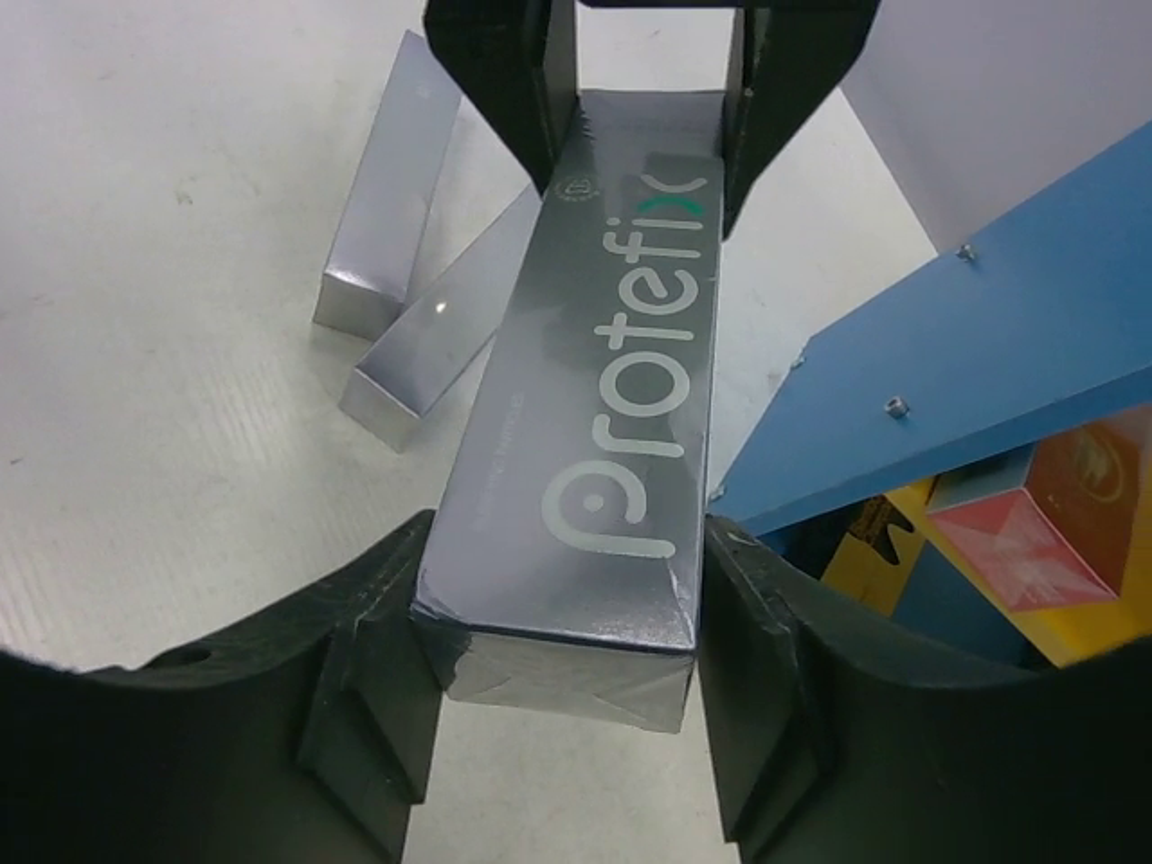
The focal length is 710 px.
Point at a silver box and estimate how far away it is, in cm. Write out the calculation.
Location: (366, 278)
Endpoints: (357, 175), (431, 200)
Size in pixels = √((431 − 357)² + (200 − 175)²) = 78 px
Actual size ≈ 3.6 cm
Depth = focal length × actual size / size in pixels = 710 × 3.6 / 78 = 32.8 cm
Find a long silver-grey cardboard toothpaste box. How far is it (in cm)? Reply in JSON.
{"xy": [558, 602], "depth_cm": 10.3}
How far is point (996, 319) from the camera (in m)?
0.29
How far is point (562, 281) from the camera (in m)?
0.15
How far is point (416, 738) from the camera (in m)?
0.12
